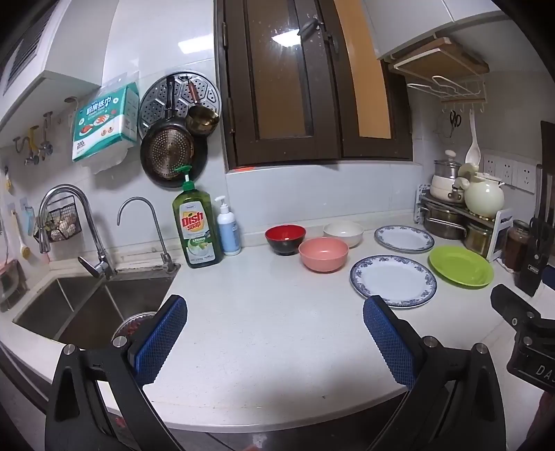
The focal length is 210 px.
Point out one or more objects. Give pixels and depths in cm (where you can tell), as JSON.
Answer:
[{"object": "dish soap bottle", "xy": [197, 229], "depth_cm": 55.1}, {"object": "sink", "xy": [87, 305]}]

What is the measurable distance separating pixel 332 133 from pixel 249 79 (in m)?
0.326

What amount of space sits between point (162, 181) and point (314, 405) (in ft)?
2.194

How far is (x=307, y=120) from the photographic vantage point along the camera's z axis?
0.635 m

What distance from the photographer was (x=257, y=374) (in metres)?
0.270

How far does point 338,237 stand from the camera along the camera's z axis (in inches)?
23.32

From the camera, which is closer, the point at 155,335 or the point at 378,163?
the point at 155,335

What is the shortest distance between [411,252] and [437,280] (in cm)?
15.2

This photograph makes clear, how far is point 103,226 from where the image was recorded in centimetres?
62.1

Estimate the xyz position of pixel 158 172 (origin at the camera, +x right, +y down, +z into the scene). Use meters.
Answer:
(-0.349, -0.189, 0.553)

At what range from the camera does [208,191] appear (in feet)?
2.084

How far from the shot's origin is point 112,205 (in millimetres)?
602

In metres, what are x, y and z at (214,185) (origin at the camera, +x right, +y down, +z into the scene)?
(-0.186, -0.157, 0.631)

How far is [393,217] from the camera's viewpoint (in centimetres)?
73.5

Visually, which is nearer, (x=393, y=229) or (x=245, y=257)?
(x=245, y=257)

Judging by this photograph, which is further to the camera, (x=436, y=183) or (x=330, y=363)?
(x=436, y=183)

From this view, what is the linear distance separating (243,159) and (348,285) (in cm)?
50.3

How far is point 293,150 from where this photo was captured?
62.3cm
